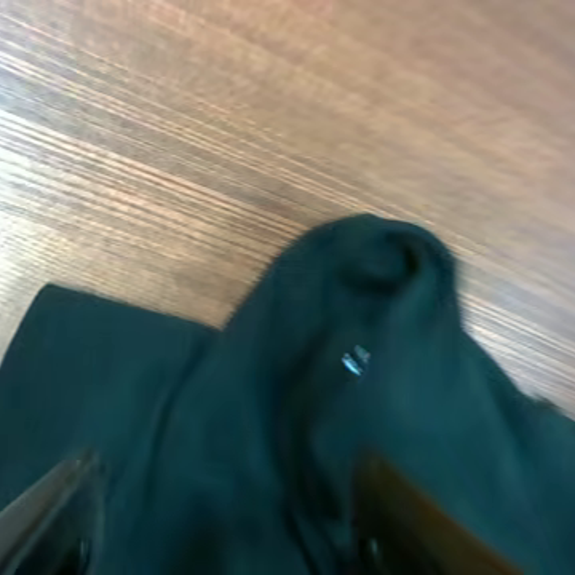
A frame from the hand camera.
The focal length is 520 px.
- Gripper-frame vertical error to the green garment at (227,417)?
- down 62 millimetres
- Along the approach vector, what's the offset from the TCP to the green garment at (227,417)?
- about 88 millimetres
